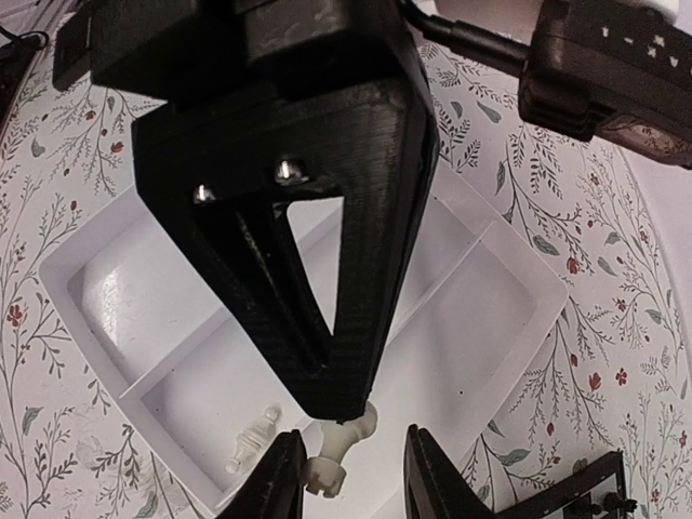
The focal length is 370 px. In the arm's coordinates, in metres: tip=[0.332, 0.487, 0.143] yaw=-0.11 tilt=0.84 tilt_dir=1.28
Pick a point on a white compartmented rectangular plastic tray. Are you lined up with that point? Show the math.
White compartmented rectangular plastic tray: pixel (176, 362)
Going straight down, the gripper lands at: (352, 445)
Gap right in the image ≈ -0.085 m
Gap up in the image ≈ 0.032 m
Image right, in the arm's axes = (cos(yaw), sin(yaw)) = (cos(-0.11), sin(-0.11)) = (0.994, -0.110)
Image up, in the arm's axes = (-sin(yaw), cos(yaw)) = (0.110, 0.994)
Move = gap right × image right + gap up × image up = -0.085 × (0.994, -0.110) + 0.032 × (0.110, 0.994) = (-0.081, 0.041) m
New position = tip + move = (0.332, 0.487) + (-0.081, 0.041) = (0.251, 0.528) m
Distance to move = √((-0.081)² + 0.041²) = 0.091 m
Lined up (within 0.02 m)? 0.091 ≥ 0.02, so no
